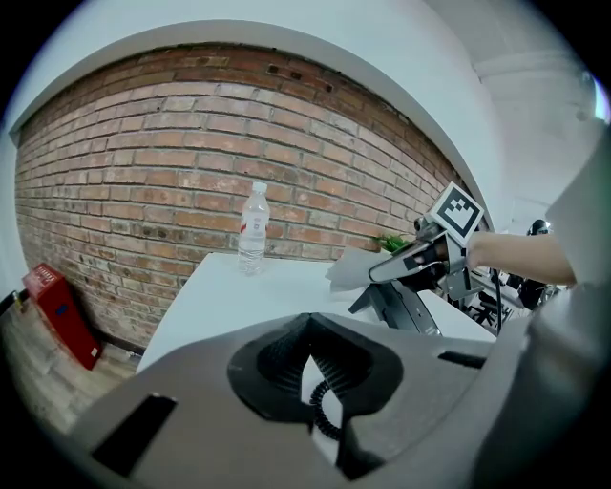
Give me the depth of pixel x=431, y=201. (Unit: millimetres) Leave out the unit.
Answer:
658
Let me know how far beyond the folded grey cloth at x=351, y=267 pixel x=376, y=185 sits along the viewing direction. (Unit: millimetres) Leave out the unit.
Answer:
278
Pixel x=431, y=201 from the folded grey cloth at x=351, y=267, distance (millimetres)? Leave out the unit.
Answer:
816
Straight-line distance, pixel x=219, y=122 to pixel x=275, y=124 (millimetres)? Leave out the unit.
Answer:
168
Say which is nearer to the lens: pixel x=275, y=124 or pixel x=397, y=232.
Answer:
pixel x=275, y=124
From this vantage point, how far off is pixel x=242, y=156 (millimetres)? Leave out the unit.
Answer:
362
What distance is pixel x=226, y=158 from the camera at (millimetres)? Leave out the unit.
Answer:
350
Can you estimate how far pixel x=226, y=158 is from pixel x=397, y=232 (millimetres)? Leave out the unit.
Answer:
759
